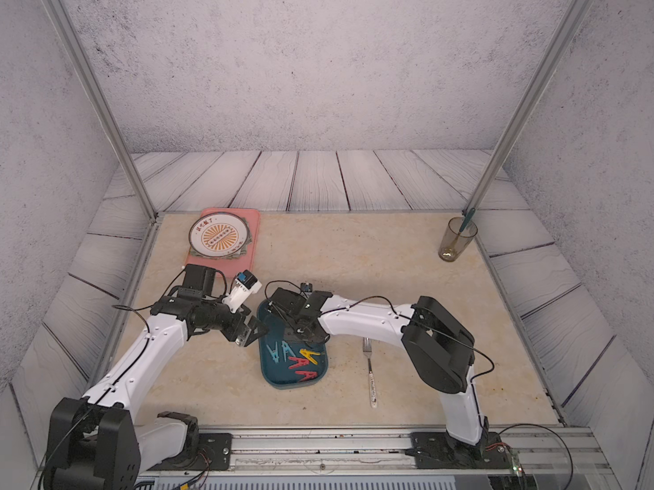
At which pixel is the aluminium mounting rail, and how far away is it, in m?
(370, 450), 0.759 m
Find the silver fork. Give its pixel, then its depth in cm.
(367, 349), 90.5 cm
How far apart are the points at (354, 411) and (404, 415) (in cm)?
11.9
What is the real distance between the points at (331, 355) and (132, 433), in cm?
57.2
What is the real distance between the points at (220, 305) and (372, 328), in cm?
33.9
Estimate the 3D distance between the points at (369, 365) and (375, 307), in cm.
35.9
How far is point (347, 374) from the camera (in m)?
0.864
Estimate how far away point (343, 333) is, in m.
0.619
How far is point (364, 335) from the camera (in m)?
0.582
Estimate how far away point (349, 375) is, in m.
0.863
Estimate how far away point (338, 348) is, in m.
0.909
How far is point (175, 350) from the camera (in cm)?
55.8
